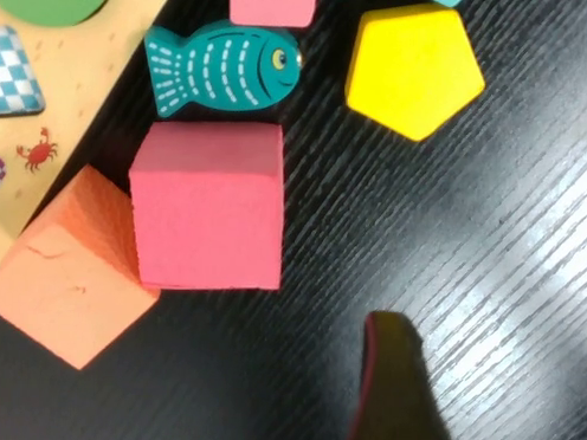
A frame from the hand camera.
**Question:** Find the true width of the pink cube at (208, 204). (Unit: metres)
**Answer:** 0.037 metres

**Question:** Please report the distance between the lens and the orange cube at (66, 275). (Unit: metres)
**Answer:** 0.189 metres

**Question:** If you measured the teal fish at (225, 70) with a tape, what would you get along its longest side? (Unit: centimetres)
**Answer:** 3.9 centimetres

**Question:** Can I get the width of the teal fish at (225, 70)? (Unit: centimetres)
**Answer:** 2.3 centimetres

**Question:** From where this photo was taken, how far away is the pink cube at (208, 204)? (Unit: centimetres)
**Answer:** 17.8 centimetres

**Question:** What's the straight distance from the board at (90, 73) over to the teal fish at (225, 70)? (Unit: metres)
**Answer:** 0.038 metres

